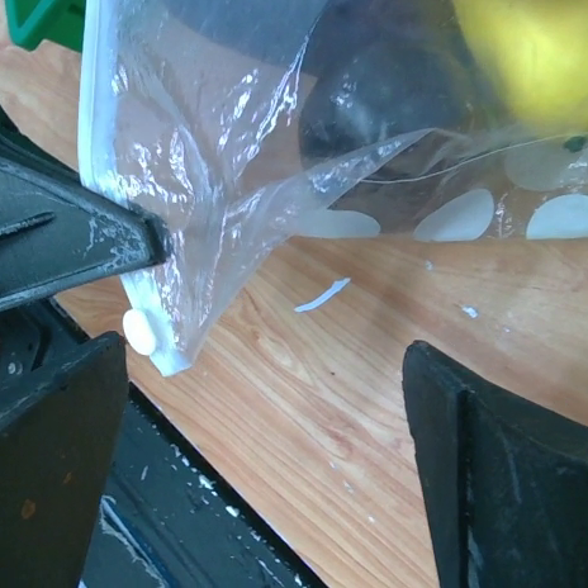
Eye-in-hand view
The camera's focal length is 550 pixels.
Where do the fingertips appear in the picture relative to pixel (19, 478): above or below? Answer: The fingertips appear above pixel (19, 478) in the picture.
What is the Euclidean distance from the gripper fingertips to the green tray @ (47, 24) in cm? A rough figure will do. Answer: Measured at the fingertips, my distance to the green tray is 31cm.
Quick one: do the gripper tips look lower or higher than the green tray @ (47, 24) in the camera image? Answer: In the camera image, the gripper tips appear lower than the green tray @ (47, 24).
